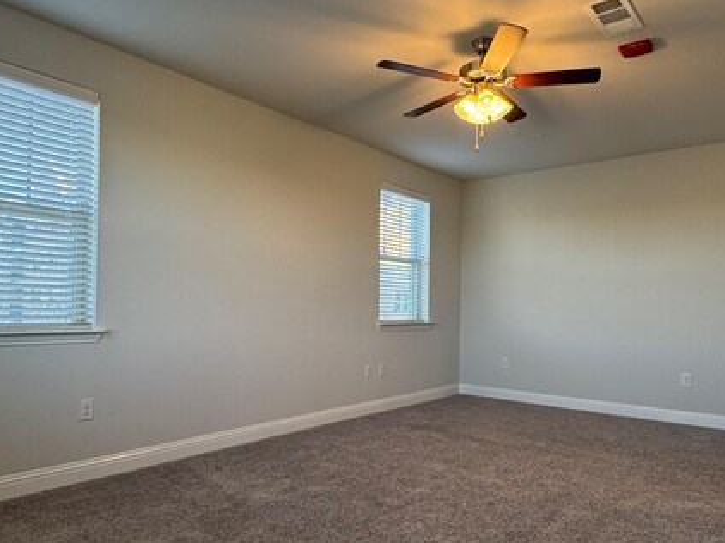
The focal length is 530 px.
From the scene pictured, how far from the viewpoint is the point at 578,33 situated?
9.47 feet

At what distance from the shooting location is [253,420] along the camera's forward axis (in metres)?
4.06

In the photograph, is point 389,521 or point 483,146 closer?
point 389,521

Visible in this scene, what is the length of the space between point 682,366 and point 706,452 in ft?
3.81

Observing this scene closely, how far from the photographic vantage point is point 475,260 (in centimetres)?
621

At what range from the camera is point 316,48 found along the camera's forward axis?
3.23 metres

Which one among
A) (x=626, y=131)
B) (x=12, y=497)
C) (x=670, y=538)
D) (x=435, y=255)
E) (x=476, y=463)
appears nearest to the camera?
(x=670, y=538)

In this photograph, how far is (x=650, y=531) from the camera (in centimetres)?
235

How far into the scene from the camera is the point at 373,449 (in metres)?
3.78

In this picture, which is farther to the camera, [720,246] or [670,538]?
[720,246]

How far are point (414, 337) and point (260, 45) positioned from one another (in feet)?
10.9

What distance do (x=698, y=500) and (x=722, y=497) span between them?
0.18 m

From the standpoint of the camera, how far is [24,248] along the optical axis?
300 cm

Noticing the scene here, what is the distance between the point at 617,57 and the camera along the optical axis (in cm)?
314

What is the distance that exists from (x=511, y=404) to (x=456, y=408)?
66 centimetres

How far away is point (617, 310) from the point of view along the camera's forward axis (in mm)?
5097

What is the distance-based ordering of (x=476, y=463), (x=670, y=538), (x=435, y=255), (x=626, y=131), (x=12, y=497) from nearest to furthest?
(x=670, y=538) < (x=12, y=497) < (x=476, y=463) < (x=626, y=131) < (x=435, y=255)

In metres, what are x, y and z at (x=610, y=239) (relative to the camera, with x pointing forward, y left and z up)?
(5.20, -2.50, 0.31)

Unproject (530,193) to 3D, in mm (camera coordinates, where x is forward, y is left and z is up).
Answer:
(5802, -1862, 852)

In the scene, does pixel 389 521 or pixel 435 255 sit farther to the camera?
pixel 435 255

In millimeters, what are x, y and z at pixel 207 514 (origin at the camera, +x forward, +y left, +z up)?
(2625, 763, -1209)

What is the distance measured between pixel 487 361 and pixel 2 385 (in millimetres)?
4588

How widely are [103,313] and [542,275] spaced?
13.9 feet
